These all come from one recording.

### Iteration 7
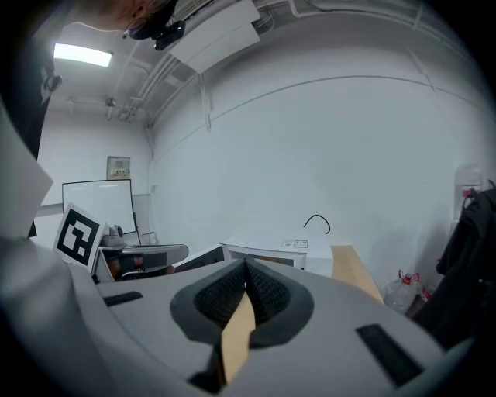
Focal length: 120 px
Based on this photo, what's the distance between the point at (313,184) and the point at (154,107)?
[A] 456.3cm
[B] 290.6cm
[B]


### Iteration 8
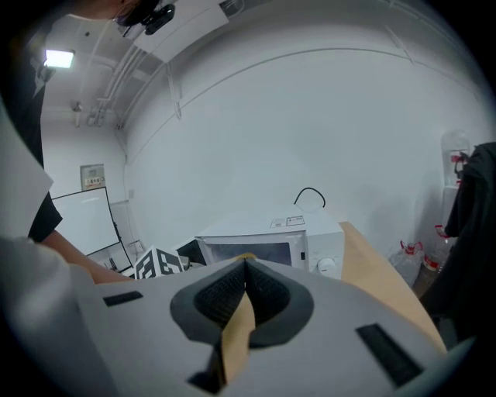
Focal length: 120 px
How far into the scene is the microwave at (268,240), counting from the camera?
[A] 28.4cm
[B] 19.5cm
[A]

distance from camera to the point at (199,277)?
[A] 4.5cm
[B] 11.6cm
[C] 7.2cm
[C]

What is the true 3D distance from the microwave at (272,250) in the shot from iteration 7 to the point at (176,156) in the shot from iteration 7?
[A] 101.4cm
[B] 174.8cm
[B]

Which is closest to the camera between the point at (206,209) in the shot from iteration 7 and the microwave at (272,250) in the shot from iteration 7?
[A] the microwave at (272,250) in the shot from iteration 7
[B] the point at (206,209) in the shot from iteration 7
[A]

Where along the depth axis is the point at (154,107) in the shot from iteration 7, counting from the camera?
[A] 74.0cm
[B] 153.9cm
[B]

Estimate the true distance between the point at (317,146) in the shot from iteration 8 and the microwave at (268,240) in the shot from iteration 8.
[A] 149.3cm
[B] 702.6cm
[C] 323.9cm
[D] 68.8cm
[D]

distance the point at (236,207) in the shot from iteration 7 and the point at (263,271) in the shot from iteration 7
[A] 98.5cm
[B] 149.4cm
[A]

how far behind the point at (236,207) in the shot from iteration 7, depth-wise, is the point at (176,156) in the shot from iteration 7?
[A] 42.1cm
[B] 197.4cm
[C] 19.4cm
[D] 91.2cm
[A]

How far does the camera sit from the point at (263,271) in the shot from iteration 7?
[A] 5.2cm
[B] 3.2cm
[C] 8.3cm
[C]

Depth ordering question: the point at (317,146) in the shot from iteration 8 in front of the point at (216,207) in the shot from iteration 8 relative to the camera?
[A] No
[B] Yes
[B]

